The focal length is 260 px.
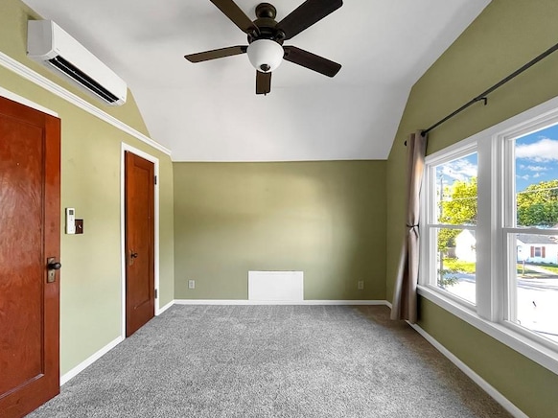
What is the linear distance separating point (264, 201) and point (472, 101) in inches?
107

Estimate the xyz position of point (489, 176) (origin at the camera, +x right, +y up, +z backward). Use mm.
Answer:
(1559, 235, -1900)

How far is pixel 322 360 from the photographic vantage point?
90.7 inches

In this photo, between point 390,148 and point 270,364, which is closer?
point 270,364

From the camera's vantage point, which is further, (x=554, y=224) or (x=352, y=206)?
(x=352, y=206)

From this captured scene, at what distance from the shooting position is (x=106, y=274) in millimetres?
2538

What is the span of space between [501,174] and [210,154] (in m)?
3.34

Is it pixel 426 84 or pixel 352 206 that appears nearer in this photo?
pixel 426 84

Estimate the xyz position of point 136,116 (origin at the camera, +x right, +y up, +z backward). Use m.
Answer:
(-1.72, 1.12, -3.22)

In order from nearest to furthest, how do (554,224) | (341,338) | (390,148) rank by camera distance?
1. (554,224)
2. (341,338)
3. (390,148)

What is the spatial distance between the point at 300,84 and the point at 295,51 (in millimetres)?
1183

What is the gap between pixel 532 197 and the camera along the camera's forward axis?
5.50ft

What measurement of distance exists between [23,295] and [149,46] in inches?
84.4

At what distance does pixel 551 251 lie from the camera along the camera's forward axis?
1570 millimetres

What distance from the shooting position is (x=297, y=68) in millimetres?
2636

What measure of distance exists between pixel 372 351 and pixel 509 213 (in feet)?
5.43

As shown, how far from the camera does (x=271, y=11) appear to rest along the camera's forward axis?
71.0 inches

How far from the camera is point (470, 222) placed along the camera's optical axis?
2258 millimetres

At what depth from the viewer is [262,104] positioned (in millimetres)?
3210

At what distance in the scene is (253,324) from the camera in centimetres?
312

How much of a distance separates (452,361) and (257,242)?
105 inches

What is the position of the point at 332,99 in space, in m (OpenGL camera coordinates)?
(0.65, 1.32, -3.16)

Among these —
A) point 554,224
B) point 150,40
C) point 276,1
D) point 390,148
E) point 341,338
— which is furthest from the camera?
point 390,148
